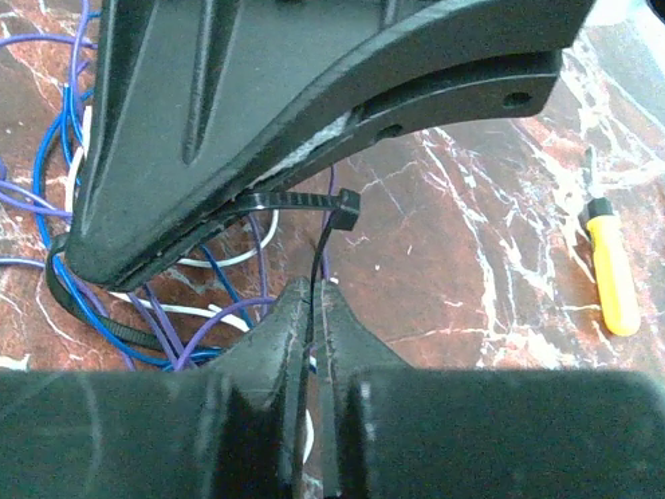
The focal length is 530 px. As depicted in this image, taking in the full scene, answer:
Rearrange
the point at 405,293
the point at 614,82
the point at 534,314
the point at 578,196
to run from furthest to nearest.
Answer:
the point at 614,82 → the point at 578,196 → the point at 534,314 → the point at 405,293

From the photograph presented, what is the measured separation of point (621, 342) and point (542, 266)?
67 mm

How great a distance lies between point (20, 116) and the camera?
17.1 centimetres

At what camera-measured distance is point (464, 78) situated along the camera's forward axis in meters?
0.121

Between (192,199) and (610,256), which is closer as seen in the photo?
(192,199)

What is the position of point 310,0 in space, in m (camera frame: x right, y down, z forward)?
(-0.005, -0.055, 0.114)

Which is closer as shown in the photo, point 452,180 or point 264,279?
point 264,279

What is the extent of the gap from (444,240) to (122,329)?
15.8 centimetres

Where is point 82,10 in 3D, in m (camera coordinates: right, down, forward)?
(-0.099, -0.095, 0.200)

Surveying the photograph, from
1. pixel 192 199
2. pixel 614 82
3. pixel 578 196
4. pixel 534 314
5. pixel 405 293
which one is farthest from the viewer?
pixel 614 82

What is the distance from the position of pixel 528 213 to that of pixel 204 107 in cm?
24.4

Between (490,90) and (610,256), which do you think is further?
(610,256)

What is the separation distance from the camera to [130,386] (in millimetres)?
33

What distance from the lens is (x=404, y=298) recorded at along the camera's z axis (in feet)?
0.755

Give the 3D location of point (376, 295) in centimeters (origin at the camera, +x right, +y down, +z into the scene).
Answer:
(1.8, 1.9, 22.2)

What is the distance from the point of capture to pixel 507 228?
0.291 metres

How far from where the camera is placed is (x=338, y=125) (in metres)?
0.117

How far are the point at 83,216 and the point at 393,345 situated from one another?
13.8 cm

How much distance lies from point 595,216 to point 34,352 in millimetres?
314

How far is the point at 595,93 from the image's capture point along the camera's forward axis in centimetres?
44.0

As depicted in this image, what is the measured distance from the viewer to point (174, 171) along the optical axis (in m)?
0.112

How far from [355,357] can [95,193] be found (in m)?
0.069

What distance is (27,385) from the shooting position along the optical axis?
3.3 centimetres
